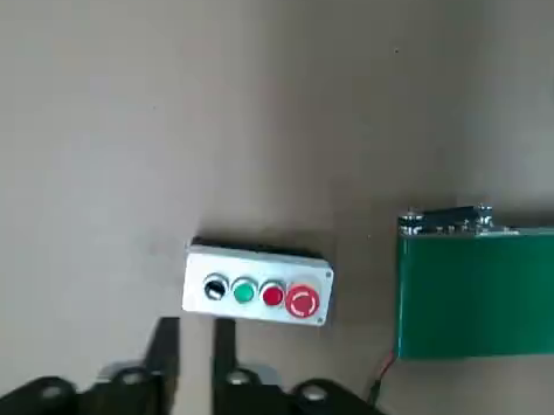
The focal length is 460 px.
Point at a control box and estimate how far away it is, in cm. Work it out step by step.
Position in the image: (229, 282)
Opposite edges: (184, 277), (329, 293)
Span in pixels = √((329 - 184)² + (293 - 277)²) = 146 px
Actual span ≈ 16.9 cm
Distance = focal length × actual span / span in pixels = 460 × 16.9 / 146 = 53.2 cm
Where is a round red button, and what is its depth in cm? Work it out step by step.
Position in the image: (303, 299)
Opposite edges: (285, 301), (318, 301)
Span in pixels = 318 - 285 = 33 px
Actual span ≈ 3.7 cm
Distance = focal length × actual span / span in pixels = 460 × 3.7 / 33 = 51.6 cm
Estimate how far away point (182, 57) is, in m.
0.541
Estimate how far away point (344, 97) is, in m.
0.551
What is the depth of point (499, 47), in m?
0.541
